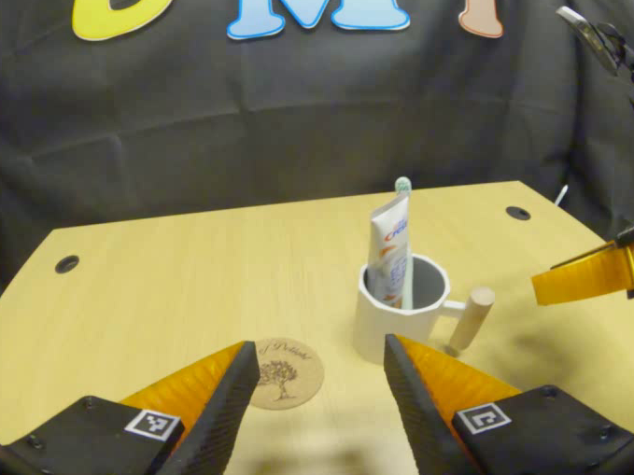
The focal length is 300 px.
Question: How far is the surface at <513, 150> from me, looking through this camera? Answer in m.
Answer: 0.680 m

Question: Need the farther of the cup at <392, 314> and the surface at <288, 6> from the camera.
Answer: the surface at <288, 6>

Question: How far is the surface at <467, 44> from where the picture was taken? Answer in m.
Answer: 0.519 m

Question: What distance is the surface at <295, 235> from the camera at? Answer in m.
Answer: 0.483 m

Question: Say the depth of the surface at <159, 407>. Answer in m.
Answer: 0.079 m

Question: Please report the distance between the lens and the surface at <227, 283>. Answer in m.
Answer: 0.391 m

